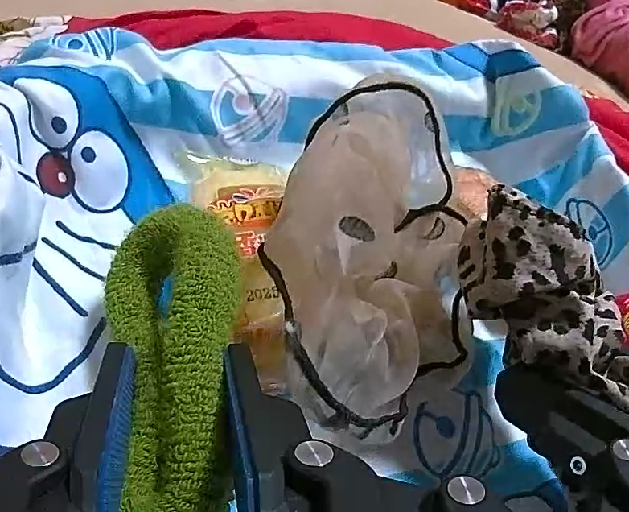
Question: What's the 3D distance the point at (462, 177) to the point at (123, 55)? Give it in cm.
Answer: Approx. 16.3 centimeters

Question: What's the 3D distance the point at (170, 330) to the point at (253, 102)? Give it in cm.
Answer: Approx. 13.1 centimeters

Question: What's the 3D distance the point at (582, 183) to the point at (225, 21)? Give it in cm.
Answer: Approx. 24.4 centimeters

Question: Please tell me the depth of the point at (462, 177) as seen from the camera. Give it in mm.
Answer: Approx. 220 millimeters

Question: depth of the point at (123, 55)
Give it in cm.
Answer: Approx. 19.9 centimeters

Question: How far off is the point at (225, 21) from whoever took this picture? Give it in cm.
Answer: Approx. 30.5 centimeters

